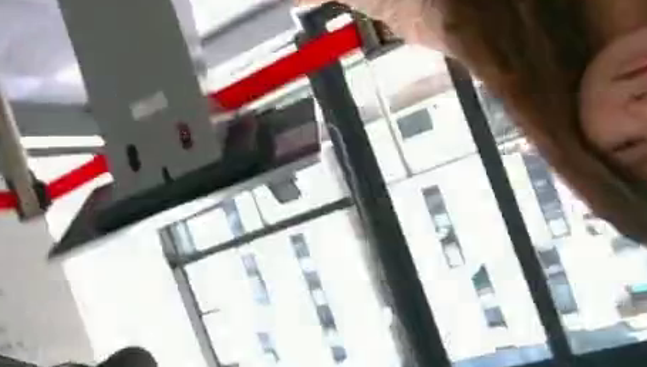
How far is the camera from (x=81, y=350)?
3.068 metres

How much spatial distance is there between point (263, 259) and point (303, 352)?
676 mm

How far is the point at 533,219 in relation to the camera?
3.588 m

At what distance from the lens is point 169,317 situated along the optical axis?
12.585 ft

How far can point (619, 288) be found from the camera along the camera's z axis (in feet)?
11.454

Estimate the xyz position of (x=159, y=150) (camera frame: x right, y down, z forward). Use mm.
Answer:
(-281, -58, 1035)

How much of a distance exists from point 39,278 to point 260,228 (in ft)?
4.968

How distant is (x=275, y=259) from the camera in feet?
13.503

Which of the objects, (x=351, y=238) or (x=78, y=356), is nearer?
(x=78, y=356)

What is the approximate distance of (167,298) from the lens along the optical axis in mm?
3906

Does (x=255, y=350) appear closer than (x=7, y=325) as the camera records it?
No

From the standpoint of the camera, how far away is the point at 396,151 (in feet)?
12.538

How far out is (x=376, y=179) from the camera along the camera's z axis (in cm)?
369.4

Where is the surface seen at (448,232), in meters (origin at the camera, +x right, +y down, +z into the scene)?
(0.709, 0.295, 3.744)

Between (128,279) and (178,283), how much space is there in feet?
1.896

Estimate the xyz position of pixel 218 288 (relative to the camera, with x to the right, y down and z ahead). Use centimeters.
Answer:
(-73.9, 73.1, 421.2)

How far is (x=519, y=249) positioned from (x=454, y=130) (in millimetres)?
766

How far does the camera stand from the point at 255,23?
11.574 ft

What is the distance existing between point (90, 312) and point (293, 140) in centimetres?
250.8

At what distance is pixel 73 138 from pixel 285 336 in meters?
1.892
